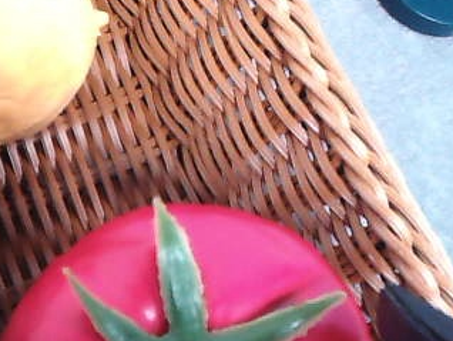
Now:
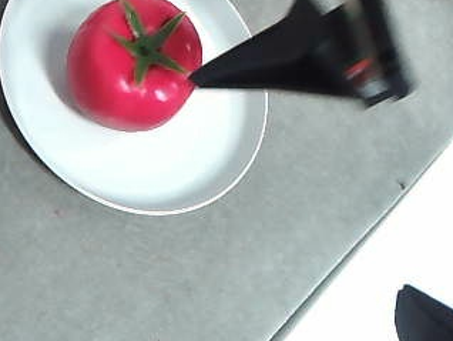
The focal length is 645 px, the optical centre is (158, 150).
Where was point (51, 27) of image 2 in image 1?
out of view
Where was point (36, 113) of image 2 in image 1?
out of view
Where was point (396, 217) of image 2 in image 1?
out of view
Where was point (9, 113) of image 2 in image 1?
out of view
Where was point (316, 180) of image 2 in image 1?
out of view
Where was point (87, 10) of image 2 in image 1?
out of view
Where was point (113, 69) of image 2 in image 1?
out of view
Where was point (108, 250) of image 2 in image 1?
out of view
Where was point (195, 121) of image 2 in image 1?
out of view
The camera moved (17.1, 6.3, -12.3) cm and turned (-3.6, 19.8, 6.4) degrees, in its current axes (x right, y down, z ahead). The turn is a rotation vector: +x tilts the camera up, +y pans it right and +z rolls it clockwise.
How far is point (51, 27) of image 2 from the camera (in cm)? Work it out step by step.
Match in image 1: out of view, so can't triangulate
Estimated depth ~ 40.8 cm
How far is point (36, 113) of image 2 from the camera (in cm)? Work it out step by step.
Match in image 1: out of view, so can't triangulate
Estimated depth ~ 38.7 cm
